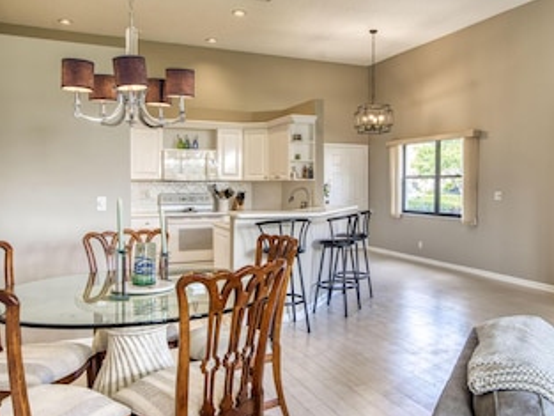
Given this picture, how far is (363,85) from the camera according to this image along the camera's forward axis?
9.37 meters

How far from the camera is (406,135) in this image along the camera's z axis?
27.6 feet

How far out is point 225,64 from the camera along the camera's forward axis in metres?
8.27

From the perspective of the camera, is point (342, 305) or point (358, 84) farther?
point (358, 84)

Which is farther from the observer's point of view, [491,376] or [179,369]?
[179,369]

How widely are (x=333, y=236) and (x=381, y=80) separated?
467cm

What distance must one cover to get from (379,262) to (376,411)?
5189mm

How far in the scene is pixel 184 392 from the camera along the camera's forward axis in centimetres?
190

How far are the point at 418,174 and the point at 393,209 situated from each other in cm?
75

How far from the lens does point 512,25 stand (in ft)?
20.4

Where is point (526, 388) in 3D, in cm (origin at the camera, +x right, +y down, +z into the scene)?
(62, 44, 121)

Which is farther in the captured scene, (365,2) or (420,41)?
(420,41)

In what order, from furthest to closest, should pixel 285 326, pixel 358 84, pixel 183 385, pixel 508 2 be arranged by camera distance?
1. pixel 358 84
2. pixel 508 2
3. pixel 285 326
4. pixel 183 385

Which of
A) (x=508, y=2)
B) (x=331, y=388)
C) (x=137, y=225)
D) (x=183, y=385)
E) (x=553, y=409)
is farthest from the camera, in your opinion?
(x=137, y=225)

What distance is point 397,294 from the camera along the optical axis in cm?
591

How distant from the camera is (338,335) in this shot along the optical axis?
14.6 feet

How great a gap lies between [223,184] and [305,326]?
413cm

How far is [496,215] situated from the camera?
6626 mm

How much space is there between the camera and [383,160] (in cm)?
897

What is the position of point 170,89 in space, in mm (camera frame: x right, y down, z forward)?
(-629, -718, 2972)

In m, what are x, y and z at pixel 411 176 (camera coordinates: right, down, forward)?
(2.34, -0.56, 8.41)

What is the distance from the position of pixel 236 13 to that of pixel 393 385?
502cm

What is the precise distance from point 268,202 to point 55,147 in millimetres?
4634
